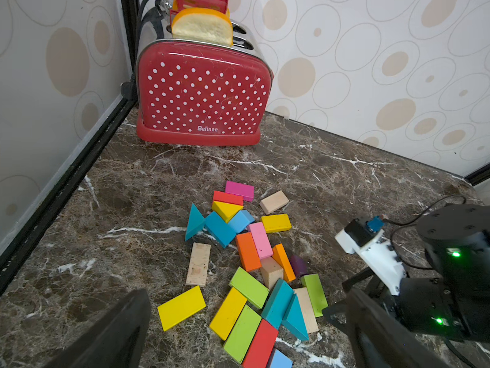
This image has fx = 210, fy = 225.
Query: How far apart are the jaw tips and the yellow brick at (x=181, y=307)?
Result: 9.5 inches
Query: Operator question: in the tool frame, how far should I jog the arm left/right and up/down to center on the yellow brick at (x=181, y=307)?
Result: 3.5 inches left / 7.4 inches down
